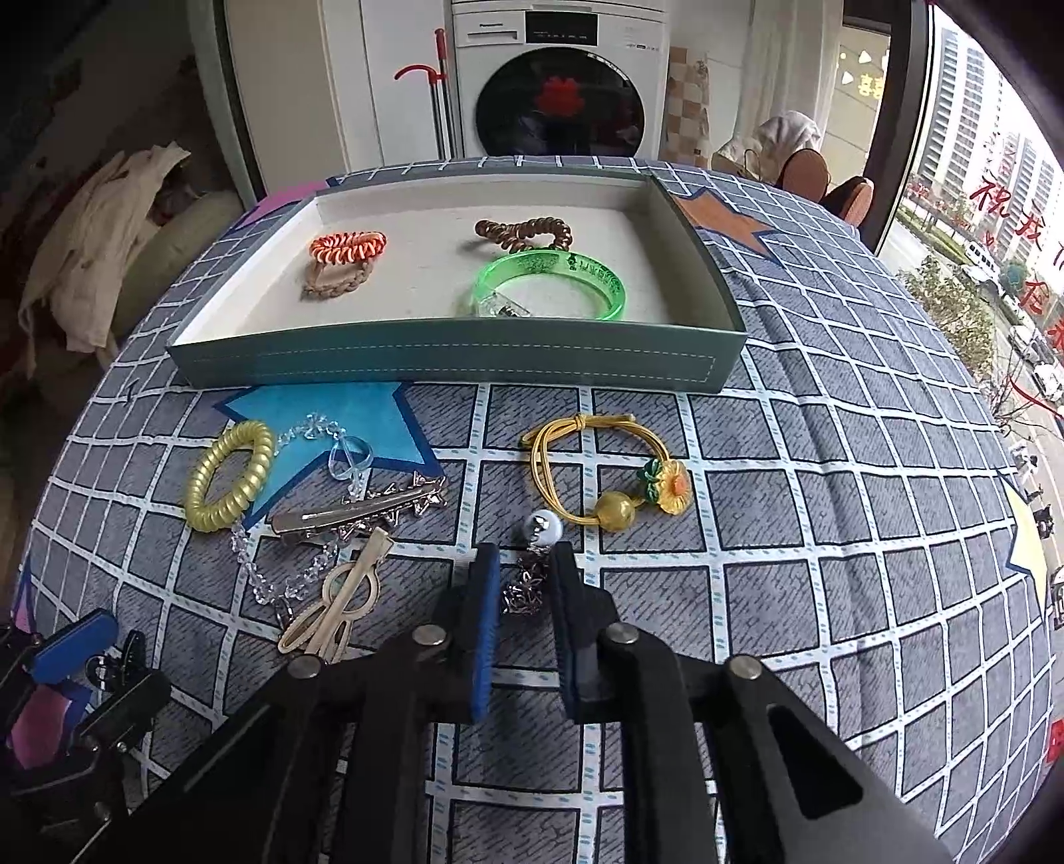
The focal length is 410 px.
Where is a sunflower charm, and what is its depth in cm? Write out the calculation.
Position in the image: (666, 484)
Endpoints: (658, 458), (675, 515)
Size in pixels = sqrt((675 - 658)**2 + (515 - 458)**2) = 59 px
Actual size ~ 2.1 cm
Distance from the camera = focal length * actual size / size in pixels = 410 * 2.1 / 59 = 14.6 cm
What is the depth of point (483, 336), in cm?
15.1
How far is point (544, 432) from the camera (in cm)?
15.1
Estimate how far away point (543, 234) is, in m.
0.25
